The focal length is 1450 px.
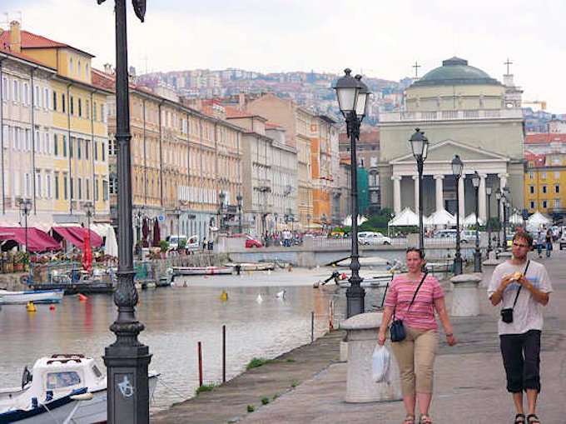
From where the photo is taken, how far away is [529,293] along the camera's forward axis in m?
13.9

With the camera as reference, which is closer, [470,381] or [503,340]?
[503,340]

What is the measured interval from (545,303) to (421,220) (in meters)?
28.0

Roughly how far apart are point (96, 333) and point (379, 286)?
3089 centimetres

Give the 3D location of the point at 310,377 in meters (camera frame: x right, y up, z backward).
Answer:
(0.45, -2.69, -23.48)

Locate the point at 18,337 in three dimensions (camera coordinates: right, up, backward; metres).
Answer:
(-8.84, -4.20, -48.44)

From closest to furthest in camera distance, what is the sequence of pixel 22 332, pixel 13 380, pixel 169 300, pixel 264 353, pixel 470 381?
pixel 470 381, pixel 13 380, pixel 264 353, pixel 22 332, pixel 169 300

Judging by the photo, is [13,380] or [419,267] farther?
[13,380]

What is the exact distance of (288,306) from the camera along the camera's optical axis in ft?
220

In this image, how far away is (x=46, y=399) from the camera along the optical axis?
2197cm

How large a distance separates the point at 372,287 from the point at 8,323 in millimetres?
27732

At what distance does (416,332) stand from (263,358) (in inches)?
877

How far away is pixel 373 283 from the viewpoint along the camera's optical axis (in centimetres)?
7825

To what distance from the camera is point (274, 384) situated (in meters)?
24.7

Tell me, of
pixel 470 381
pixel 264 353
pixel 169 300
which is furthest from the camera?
pixel 169 300

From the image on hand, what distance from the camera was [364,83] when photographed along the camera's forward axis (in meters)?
27.1

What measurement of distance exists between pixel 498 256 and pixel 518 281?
60342 millimetres

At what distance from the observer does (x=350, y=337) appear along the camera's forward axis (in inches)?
684

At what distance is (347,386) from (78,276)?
195 ft

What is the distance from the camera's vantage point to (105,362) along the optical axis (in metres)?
13.9

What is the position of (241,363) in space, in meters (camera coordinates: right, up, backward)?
(-1.03, -3.80, -36.31)

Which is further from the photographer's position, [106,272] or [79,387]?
[106,272]

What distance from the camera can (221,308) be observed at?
65.8 meters
